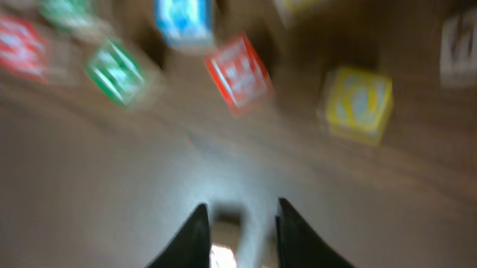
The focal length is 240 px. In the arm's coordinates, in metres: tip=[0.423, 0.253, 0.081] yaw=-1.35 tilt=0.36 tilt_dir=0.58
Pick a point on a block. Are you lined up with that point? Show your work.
Block: at (237, 71)
Where the gripper would land: (252, 168)
Error right in the image ≈ -0.007 m
Error up in the image ≈ 0.066 m
Image right, in the arm's axes = (cos(yaw), sin(yaw)) = (cos(-1.35), sin(-1.35)) = (0.219, -0.976)
Image up, in the arm's axes = (-sin(yaw), cos(yaw)) = (0.976, 0.219)
Move = error right × image right + error up × image up = -0.007 × (0.219, -0.976) + 0.066 × (0.976, 0.219) = (0.063, 0.021) m
Target = tip + move = (0.423, 0.253) + (0.063, 0.021) = (0.486, 0.274) m
Distance to move = √(0.063² + 0.021²) = 0.066 m
Lined up (within 0.02 m)? 0.066 ≥ 0.02, so no
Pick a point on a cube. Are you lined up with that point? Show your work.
Cube: at (459, 30)
Where the gripper would land: (252, 168)
Error right in the image ≈ 0.126 m
Error up in the image ≈ 0.092 m
Image right, in the arm's axes = (cos(yaw), sin(yaw)) = (cos(-1.35), sin(-1.35)) = (0.219, -0.976)
Image up, in the arm's axes = (-sin(yaw), cos(yaw)) = (0.976, 0.219)
Move = error right × image right + error up × image up = 0.126 × (0.219, -0.976) + 0.092 × (0.976, 0.219) = (0.117, -0.103) m
Target = tip + move = (0.423, 0.253) + (0.117, -0.103) = (0.540, 0.150) m
Distance to move = √(0.117² + (-0.103)²) = 0.156 m
Lined up (within 0.02 m)? 0.156 ≥ 0.02, so no
